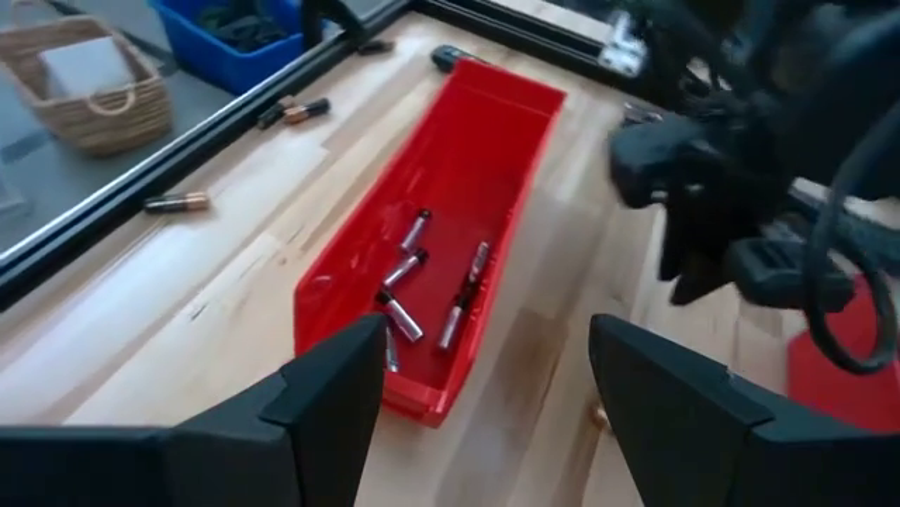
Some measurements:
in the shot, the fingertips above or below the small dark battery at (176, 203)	below
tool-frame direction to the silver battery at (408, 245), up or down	down
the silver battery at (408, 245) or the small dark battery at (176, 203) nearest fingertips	silver battery
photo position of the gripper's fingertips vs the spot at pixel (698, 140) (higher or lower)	lower
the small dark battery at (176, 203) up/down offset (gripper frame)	1.2 inches down
